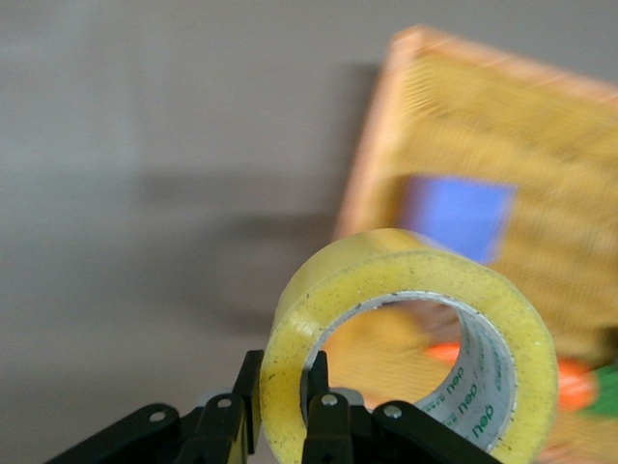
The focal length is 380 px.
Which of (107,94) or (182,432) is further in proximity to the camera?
(107,94)

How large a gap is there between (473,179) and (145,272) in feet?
1.037

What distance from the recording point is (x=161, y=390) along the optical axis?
0.369 meters

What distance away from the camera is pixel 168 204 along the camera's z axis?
0.346 meters

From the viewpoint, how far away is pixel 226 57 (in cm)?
32.9

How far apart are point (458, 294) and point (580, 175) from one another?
11.50 inches

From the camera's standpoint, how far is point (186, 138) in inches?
13.33

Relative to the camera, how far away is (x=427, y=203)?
28.0 cm

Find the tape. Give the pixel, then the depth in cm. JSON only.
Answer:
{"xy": [411, 352], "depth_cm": 35.1}

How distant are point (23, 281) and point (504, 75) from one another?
1.485ft

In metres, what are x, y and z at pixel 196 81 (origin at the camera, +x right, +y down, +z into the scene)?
(-0.102, -0.136, 0.332)

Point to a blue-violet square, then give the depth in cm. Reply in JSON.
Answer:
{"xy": [456, 214], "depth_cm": 28.0}

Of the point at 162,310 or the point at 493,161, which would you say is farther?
the point at 162,310

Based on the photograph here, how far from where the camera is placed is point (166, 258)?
0.353 meters

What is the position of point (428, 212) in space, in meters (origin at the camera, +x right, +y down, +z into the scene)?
(0.088, -0.016, 0.280)

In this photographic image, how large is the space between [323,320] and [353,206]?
15.0 centimetres

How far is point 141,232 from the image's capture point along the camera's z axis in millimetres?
350

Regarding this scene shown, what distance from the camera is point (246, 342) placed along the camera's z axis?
363 mm

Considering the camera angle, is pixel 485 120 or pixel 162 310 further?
pixel 162 310
